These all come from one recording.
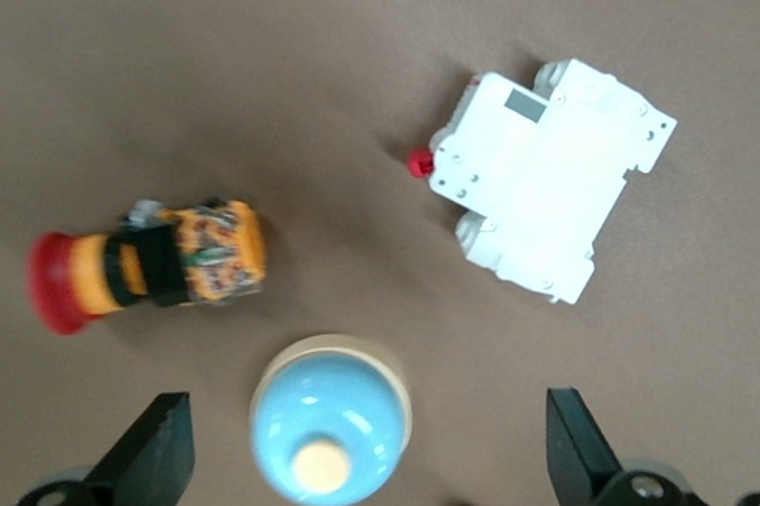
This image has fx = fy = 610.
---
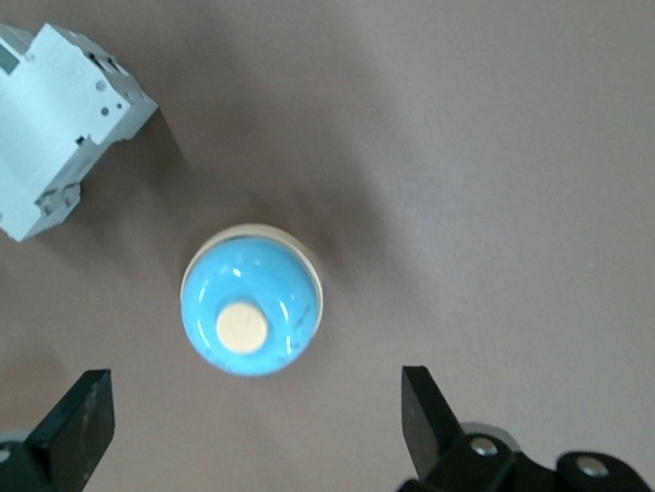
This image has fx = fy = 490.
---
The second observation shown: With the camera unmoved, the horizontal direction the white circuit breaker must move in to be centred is right.
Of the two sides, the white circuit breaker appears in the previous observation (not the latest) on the right.
